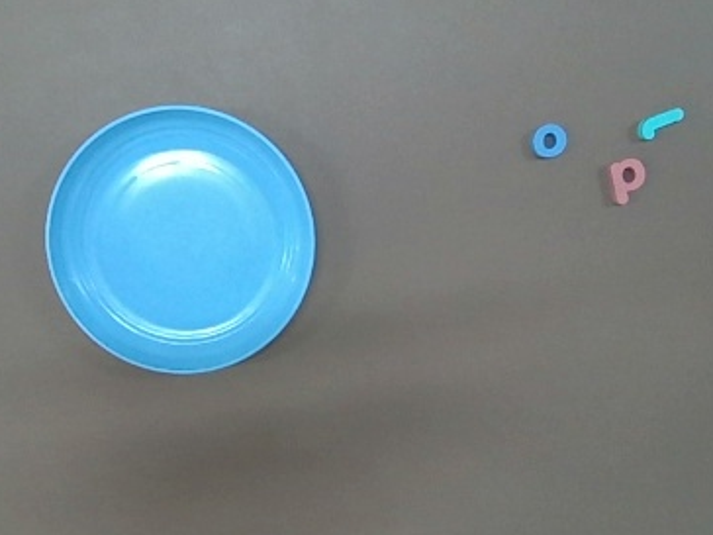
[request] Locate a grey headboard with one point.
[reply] I can't find the grey headboard in this picture.
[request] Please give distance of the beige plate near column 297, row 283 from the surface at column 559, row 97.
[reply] This image doesn't seem to have a beige plate in it.
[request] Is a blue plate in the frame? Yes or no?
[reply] yes
